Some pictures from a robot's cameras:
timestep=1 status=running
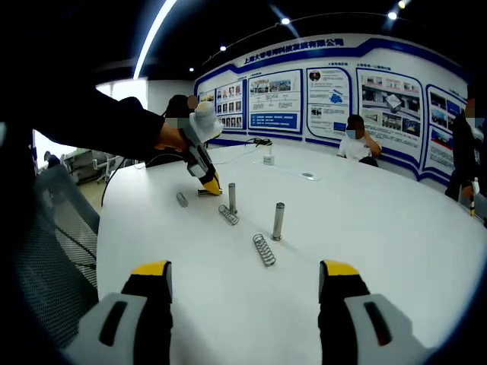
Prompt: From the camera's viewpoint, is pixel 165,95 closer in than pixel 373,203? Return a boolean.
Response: false

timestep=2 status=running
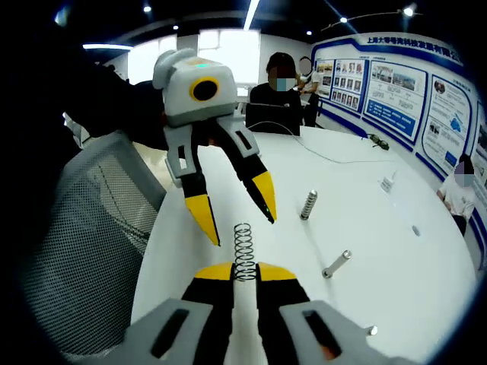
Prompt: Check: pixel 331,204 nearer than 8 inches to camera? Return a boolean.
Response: false

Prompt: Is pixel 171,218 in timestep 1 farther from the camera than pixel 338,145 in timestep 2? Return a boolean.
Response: false

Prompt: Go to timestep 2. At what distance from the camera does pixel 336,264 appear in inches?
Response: 6.3

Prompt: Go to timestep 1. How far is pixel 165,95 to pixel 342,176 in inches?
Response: 196.4

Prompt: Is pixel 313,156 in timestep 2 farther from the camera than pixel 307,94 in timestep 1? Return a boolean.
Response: false

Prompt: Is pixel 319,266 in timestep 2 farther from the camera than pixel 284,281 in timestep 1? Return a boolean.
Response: true

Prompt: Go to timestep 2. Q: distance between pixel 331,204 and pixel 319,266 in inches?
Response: 5.8

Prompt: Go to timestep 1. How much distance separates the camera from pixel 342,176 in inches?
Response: 20.3

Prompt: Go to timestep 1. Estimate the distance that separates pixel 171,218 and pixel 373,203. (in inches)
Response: 18.7

